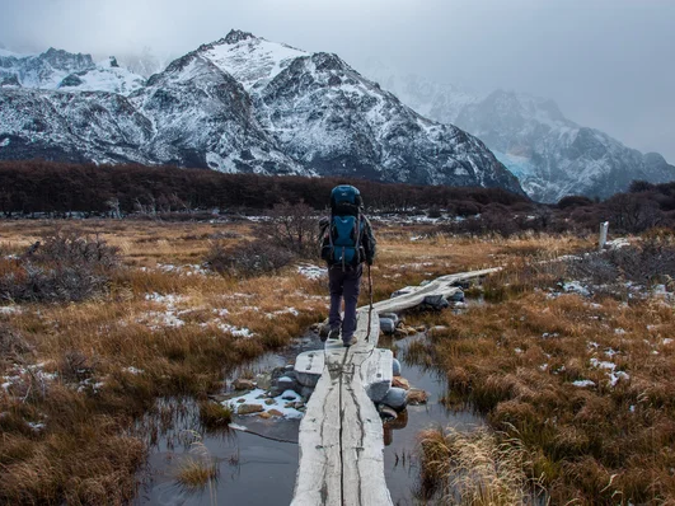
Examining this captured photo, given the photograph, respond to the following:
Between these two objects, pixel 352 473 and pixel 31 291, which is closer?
pixel 352 473

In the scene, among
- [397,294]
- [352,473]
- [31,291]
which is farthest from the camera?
[397,294]

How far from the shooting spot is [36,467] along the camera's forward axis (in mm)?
4238

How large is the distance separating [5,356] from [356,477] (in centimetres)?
571

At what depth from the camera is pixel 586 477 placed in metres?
4.12

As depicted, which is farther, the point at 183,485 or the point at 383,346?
the point at 383,346

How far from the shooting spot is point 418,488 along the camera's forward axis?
14.0 feet

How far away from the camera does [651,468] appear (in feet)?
13.2

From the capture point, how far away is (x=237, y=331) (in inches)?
337

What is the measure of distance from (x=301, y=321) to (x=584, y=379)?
5648mm

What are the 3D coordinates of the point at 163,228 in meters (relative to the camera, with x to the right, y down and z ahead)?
(-17.72, -2.51, 44.89)

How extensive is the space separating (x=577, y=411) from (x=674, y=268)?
10576 mm

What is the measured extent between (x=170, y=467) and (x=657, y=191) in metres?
74.4

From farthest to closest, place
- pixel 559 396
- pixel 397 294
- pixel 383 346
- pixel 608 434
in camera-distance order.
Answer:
pixel 397 294
pixel 383 346
pixel 559 396
pixel 608 434

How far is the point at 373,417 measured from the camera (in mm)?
4947

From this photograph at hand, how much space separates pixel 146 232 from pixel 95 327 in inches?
1323

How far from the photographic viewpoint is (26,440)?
4.67m

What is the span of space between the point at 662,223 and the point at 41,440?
39201 millimetres

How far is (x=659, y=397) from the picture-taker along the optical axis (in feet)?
17.5

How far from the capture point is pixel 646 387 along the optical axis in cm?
547

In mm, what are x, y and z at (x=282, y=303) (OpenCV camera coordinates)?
(-1346, 1241, 10827)

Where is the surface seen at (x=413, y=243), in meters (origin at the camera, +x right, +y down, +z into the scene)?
(5.14, -0.64, 29.44)
